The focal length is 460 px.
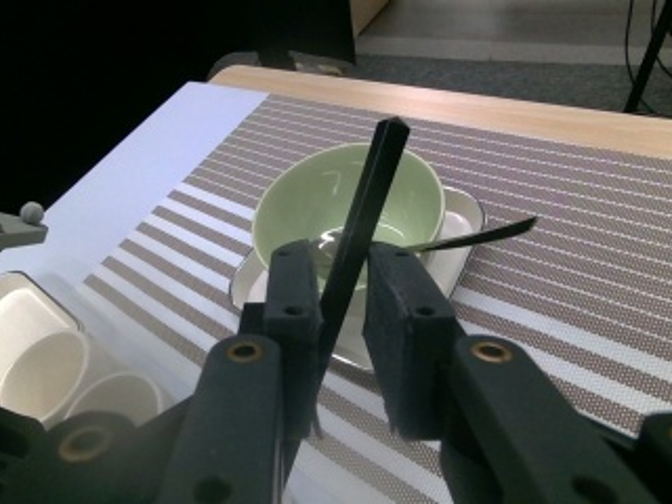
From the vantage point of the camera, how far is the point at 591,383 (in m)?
0.255

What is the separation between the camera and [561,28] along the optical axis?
154.1cm

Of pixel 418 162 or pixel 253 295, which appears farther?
pixel 253 295

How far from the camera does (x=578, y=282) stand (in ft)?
0.957

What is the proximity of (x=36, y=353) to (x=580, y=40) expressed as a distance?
5.564 ft

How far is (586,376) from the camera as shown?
0.844 feet

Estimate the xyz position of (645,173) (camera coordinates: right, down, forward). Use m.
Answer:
(0.212, -0.054, 0.330)

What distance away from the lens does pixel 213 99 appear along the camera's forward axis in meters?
0.536

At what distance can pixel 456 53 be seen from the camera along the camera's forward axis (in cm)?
159.5

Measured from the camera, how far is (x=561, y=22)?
1.561 metres

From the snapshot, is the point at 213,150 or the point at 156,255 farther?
the point at 213,150

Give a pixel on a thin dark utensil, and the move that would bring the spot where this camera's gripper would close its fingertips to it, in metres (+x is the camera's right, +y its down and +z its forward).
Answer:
[502,232], offset (0.071, -0.015, 0.087)

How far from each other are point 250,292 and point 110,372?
11.2 centimetres

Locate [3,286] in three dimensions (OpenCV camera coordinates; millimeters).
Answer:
(-305, 32, 392)

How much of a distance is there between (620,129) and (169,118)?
1.510 feet

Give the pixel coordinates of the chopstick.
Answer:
[370,190]

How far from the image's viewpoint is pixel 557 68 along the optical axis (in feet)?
4.679

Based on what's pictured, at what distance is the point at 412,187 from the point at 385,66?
1494mm

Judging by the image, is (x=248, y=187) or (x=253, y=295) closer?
(x=253, y=295)
